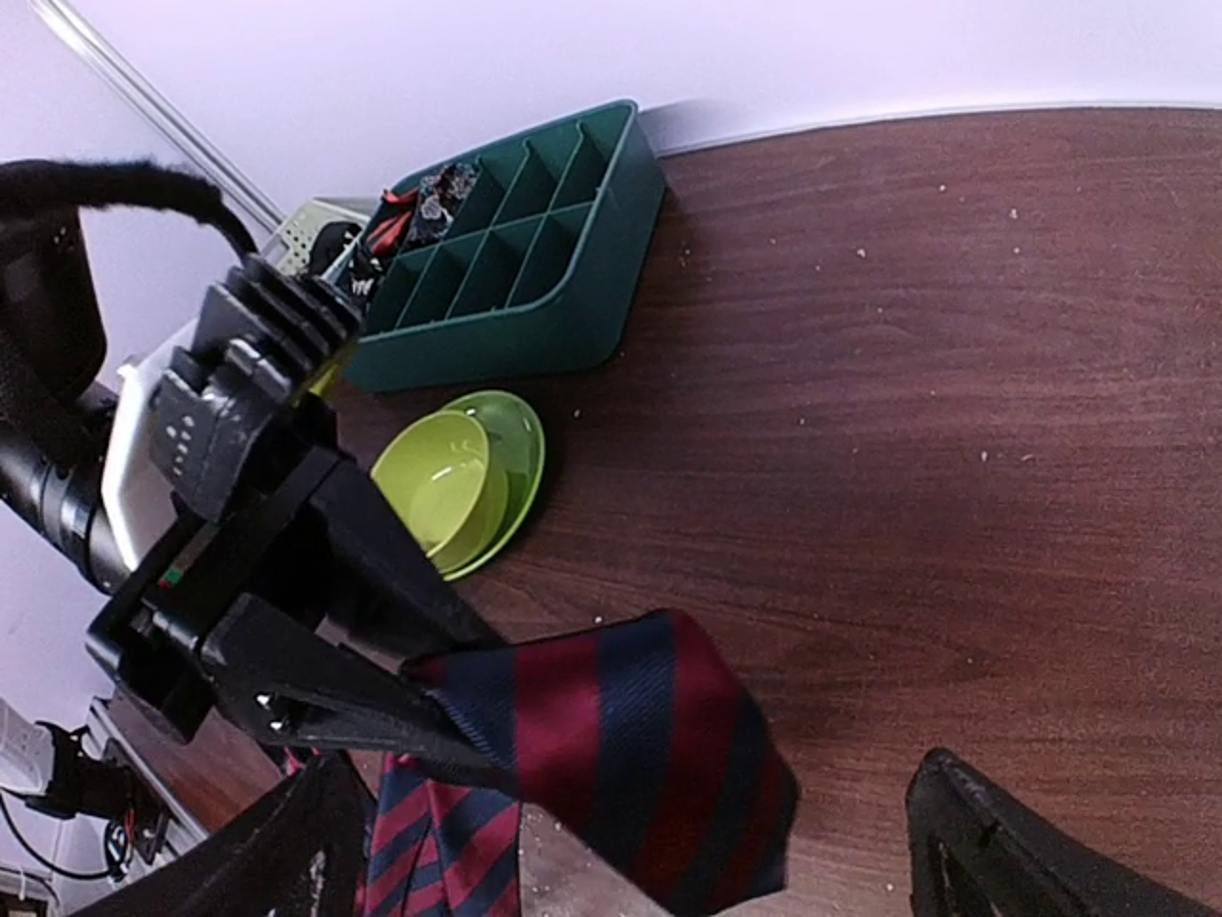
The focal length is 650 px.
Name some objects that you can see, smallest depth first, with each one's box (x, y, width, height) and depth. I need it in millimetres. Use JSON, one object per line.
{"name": "green plate", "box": [443, 390, 103, 191], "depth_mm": 449}
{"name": "dark green compartment organizer", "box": [348, 101, 316, 291], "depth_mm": 462}

